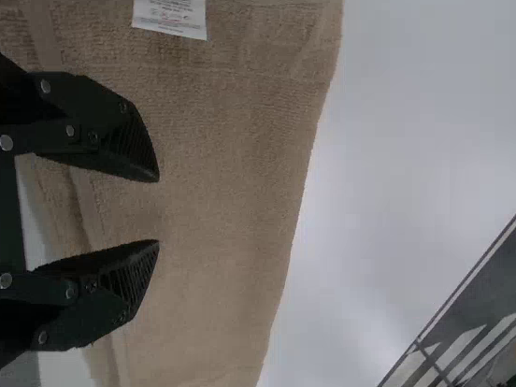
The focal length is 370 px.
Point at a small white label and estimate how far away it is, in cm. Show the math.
Pixel: (174, 12)
Endpoints: (133, 14), (205, 14)
Size in pixels = 205 - 133 = 72 px
Real size ≈ 3.7 cm
Distance = focal length × real size / size in pixels = 370 × 3.7 / 72 = 19.0 cm
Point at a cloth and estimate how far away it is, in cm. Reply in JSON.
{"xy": [230, 104], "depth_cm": 23.5}
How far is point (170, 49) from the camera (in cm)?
19.9
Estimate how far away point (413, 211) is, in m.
0.414
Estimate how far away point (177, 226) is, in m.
0.271
